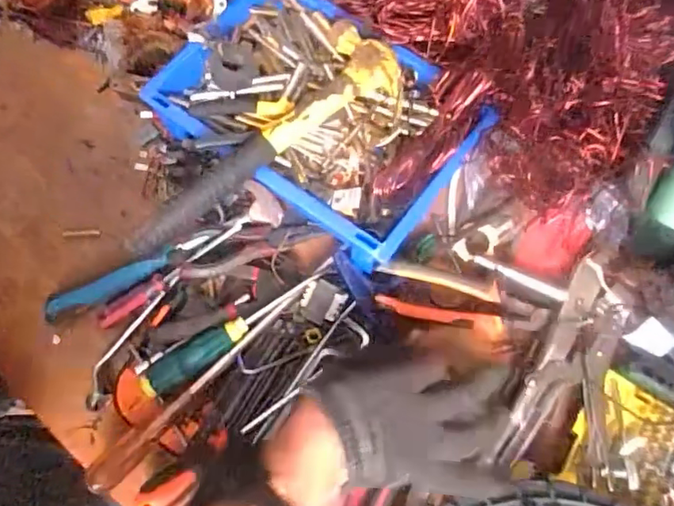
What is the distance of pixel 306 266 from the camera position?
0.597m

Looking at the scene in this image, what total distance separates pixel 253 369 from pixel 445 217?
26.4 cm

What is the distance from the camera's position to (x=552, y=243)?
58.8 cm

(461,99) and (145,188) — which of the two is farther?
(145,188)

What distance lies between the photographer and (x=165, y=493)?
1.664 feet

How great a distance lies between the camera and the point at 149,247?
0.597 metres

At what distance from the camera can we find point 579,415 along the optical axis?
54.8 cm

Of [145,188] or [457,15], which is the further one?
[145,188]

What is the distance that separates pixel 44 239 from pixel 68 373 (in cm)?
15.6

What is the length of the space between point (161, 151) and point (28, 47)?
249 mm

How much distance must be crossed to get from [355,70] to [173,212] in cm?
22.0

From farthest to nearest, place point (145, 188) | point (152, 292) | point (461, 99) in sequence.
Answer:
point (145, 188) > point (152, 292) > point (461, 99)

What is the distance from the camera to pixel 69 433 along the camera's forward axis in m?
0.566

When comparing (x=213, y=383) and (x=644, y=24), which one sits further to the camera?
(x=644, y=24)

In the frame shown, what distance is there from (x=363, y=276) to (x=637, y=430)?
302mm

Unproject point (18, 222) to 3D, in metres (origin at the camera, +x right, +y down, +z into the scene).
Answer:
(-0.369, -0.036, 0.644)

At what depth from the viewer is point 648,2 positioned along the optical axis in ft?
2.039

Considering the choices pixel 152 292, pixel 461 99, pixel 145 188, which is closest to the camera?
pixel 461 99

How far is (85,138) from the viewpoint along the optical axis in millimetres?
679

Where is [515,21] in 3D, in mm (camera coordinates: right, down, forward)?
(174, -226, 538)

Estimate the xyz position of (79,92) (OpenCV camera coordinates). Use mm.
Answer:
(-323, -201, 692)

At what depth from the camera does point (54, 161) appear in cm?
67.1

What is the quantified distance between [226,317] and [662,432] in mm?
428
